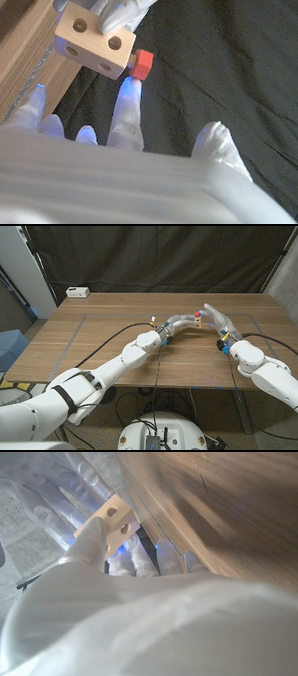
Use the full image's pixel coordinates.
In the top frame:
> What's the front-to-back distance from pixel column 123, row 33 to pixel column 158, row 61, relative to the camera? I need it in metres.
0.502
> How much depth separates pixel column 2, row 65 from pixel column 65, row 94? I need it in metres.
0.347
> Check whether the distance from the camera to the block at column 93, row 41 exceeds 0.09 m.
Yep
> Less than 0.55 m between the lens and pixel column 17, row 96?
Yep
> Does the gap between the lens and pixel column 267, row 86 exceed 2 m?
Nope
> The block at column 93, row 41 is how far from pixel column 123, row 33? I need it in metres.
0.028
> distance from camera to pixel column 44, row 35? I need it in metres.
0.301
